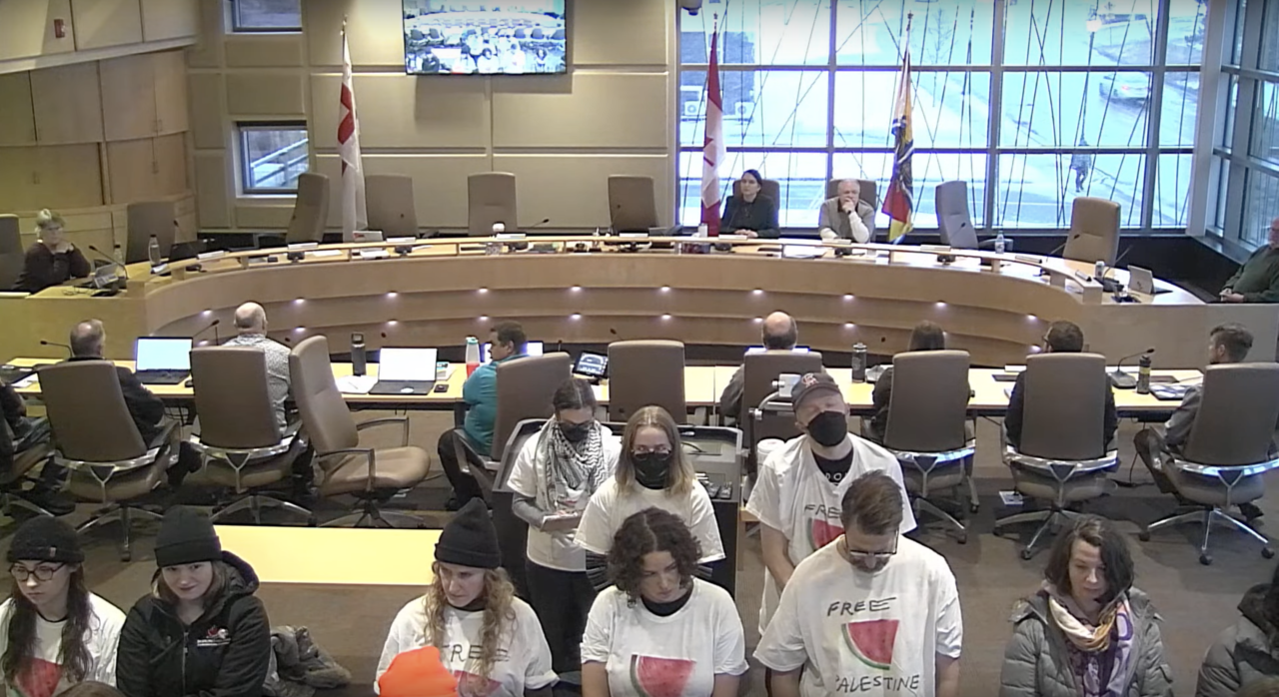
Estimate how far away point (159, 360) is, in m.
6.621
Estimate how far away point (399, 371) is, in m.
6.551
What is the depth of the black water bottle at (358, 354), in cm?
661.7
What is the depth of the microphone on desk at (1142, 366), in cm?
641.4
